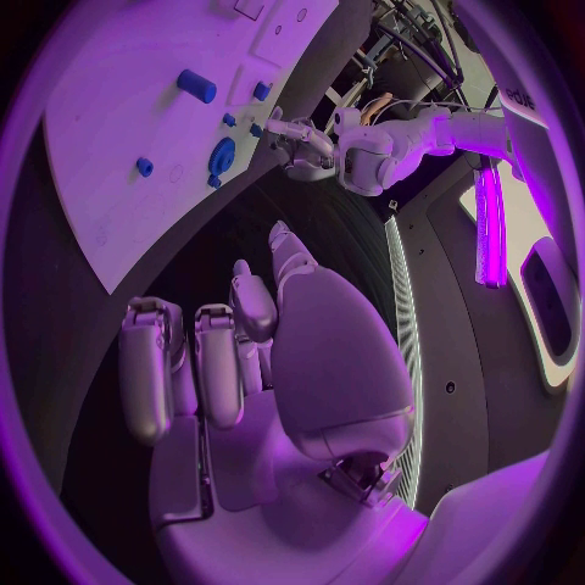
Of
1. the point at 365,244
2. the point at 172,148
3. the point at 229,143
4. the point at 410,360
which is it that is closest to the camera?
the point at 172,148

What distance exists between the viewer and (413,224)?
185.5 cm

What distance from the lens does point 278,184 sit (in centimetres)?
110.9

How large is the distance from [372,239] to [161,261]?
208.9 centimetres

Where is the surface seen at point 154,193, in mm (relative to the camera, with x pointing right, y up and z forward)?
(-166, 99, 148)

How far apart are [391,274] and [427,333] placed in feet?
2.849

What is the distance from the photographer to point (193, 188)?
22.5cm

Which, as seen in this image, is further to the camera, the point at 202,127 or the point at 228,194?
the point at 228,194

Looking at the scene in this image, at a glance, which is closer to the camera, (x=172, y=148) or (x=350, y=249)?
(x=172, y=148)

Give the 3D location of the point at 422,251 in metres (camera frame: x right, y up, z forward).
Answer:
(1.578, 0.390, 1.527)

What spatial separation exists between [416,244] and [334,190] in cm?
117.7

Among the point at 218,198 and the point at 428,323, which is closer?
the point at 218,198

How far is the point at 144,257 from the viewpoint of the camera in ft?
0.656

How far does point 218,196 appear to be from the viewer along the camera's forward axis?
0.350 metres

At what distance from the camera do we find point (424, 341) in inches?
41.90

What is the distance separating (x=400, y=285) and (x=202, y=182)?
196.5 centimetres

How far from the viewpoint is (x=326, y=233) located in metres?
1.239

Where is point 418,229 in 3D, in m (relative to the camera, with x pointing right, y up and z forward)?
(1.755, 0.683, 1.733)

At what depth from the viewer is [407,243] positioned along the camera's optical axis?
5.957 ft

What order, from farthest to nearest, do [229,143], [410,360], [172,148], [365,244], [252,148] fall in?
[365,244] > [410,360] > [252,148] > [229,143] > [172,148]

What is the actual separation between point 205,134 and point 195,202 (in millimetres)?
116

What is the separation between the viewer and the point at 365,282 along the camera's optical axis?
4.387 ft

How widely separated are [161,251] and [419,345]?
1637mm
